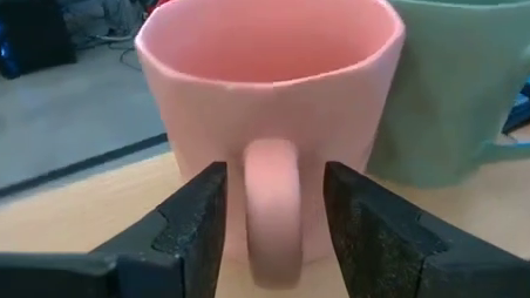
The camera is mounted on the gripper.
Operator: If a scanner moves across this frame left to right, which of the green mug at (464, 53) or the coral pink mug at (265, 88) gets scanned earlier?
Robot: the coral pink mug
Operator: If paper is unrolled rightward across the image from beyond both, which of the coral pink mug at (265, 88) or the green mug at (464, 53) vanishes under it first?
Robot: the coral pink mug
